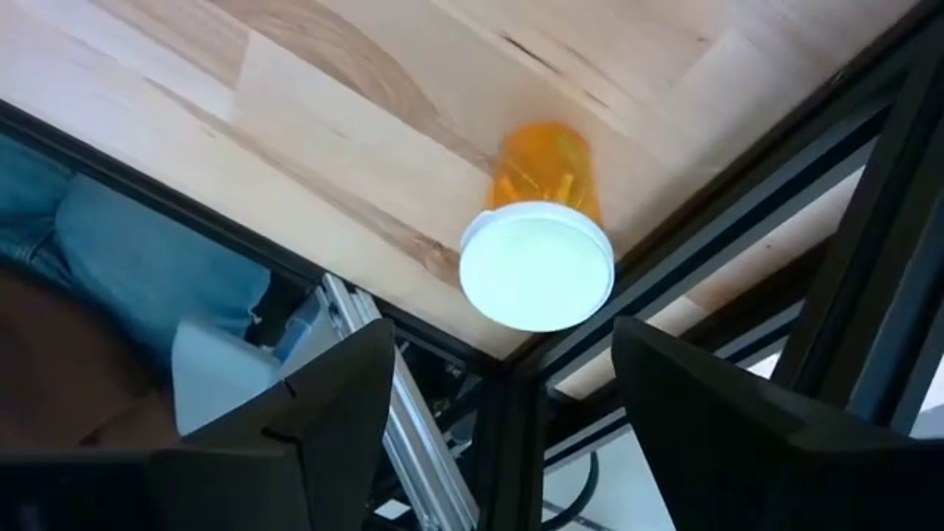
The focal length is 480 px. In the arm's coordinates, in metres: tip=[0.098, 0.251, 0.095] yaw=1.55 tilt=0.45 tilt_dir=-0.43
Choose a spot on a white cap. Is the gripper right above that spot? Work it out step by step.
White cap: pixel (539, 258)
Going straight down, the gripper lands at: (530, 237)
Gap right in the picture ≈ 0.003 m
Gap up in the picture ≈ -0.007 m
Picture right, in the arm's axes = (cos(yaw), sin(yaw)) = (cos(1.55), sin(1.55)) = (0.021, 1.000)
Picture up, in the arm's axes = (-sin(yaw), cos(yaw)) = (-1.000, 0.021)
Move = gap right × picture right + gap up × picture up = 0.003 × (0.021, 1.000) + (-0.007) × (-1.000, 0.021) = (0.007, 0.003) m
Goal = tip + move = (0.098, 0.251) + (0.007, 0.003) = (0.105, 0.254) m
Distance to move = √(0.007² + 0.003²) = 0.008 m
Lined up (within 0.02 m)? 0.008 < 0.02, so yes
